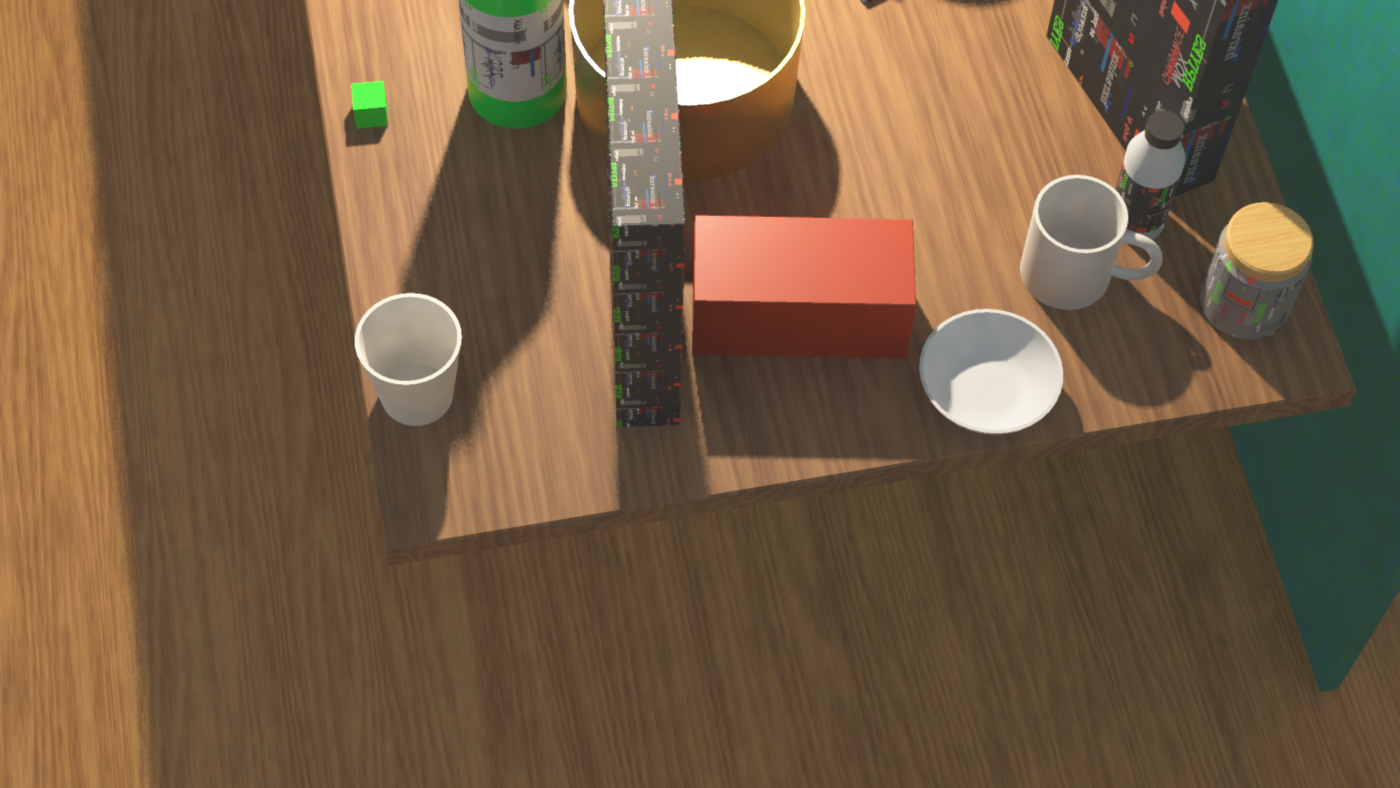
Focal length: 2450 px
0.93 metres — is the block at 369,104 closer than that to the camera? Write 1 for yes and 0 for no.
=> 0
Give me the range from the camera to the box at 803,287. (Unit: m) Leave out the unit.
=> 1.98
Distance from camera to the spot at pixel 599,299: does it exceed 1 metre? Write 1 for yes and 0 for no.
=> 1
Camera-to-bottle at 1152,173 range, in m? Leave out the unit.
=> 2.02
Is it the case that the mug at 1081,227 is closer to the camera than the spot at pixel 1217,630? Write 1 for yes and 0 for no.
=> 1
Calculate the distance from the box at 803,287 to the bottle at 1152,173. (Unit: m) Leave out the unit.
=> 0.31
